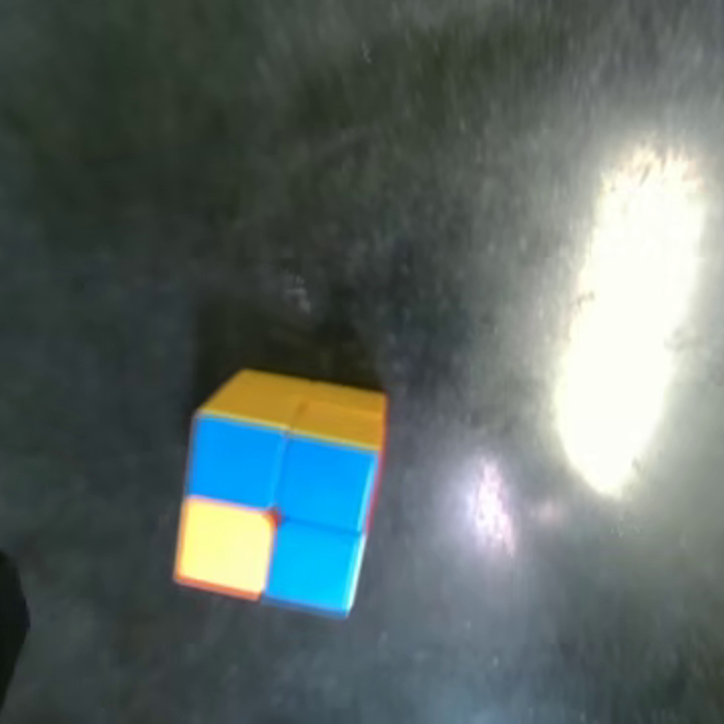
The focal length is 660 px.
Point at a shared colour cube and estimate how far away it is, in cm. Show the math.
Pixel: (290, 433)
Edge pixels: (188, 473), (371, 506)
Size in the image = sqrt((371 - 188)^2 + (506 - 473)^2) = 186 px
True size ≈ 5.1 cm
Depth = focal length * true size / size in the image = 660 * 5.1 / 186 = 18.1 cm
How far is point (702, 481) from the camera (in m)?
0.219
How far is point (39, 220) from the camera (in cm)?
22.0
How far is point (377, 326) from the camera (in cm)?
21.7
